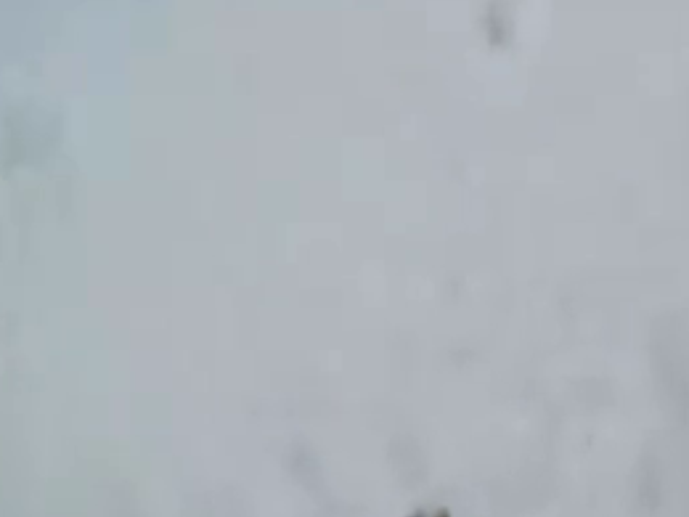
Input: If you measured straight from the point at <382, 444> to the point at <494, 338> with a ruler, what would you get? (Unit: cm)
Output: In the real scene, the point at <382, 444> and the point at <494, 338> are separated by 3.6 cm, point to point.
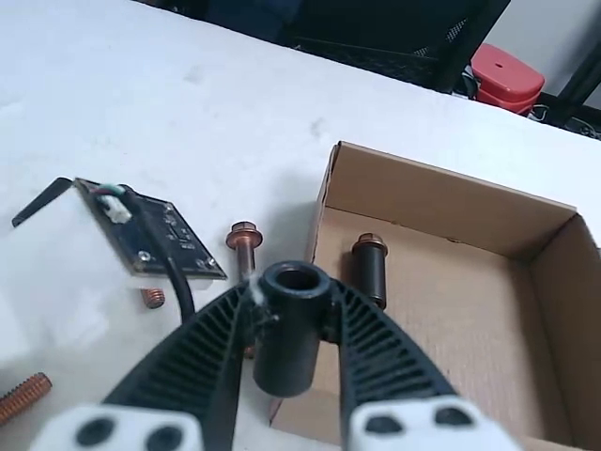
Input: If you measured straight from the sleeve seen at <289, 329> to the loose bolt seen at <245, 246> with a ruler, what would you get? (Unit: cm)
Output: In the real scene, the sleeve seen at <289, 329> and the loose bolt seen at <245, 246> are separated by 16.9 cm, point to point.
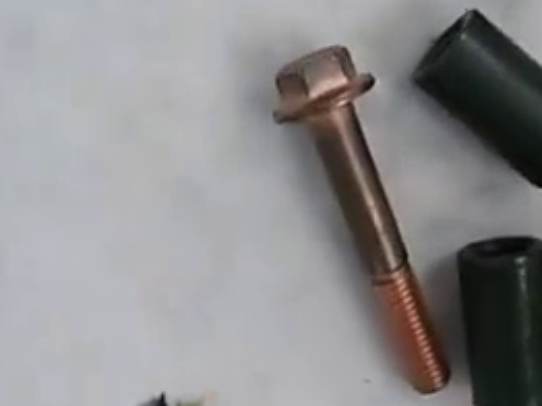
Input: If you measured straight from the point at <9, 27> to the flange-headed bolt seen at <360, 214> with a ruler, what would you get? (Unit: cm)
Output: In the real scene, the point at <9, 27> and the flange-headed bolt seen at <360, 214> are separated by 8.2 cm, point to point.
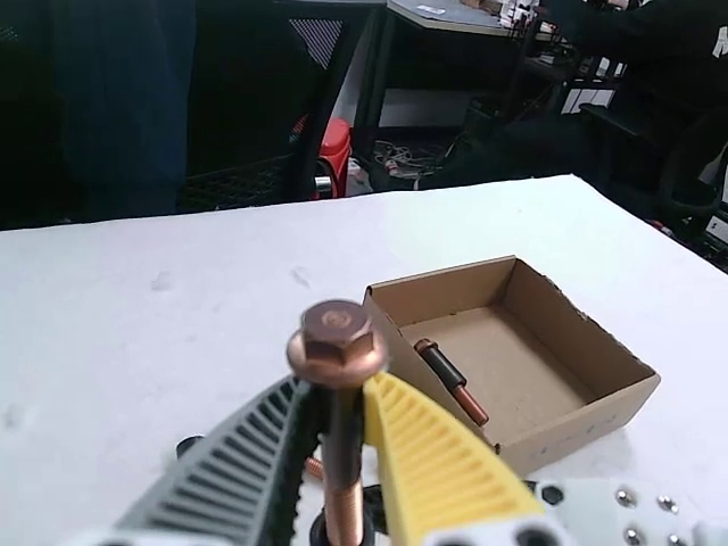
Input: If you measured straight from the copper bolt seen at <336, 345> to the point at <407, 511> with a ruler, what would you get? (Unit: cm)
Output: In the real scene, the copper bolt seen at <336, 345> and the point at <407, 511> are separated by 4.1 cm, point to point.
